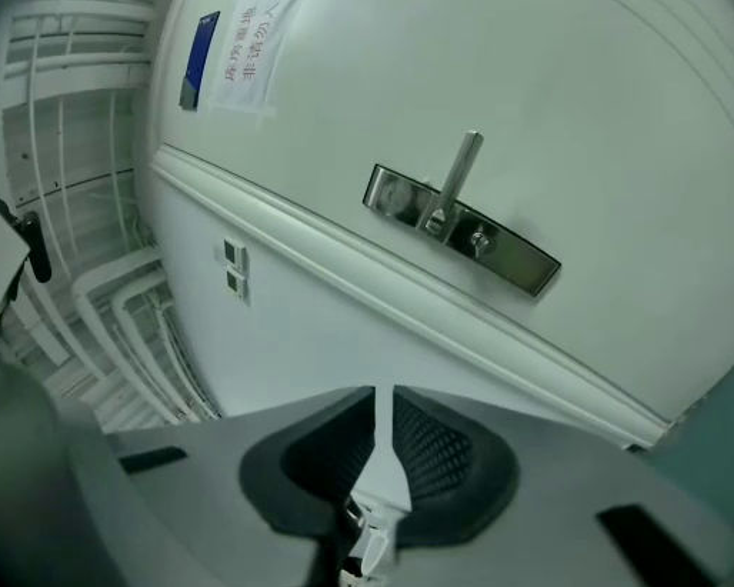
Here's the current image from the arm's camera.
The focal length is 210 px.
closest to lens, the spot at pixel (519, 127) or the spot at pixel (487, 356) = the spot at pixel (519, 127)
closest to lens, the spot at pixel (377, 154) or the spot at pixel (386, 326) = the spot at pixel (377, 154)
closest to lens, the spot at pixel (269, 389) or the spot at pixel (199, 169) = the spot at pixel (199, 169)
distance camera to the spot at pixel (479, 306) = 363 mm
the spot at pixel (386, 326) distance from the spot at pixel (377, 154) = 335 mm
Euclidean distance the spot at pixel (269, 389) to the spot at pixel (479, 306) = 997 mm
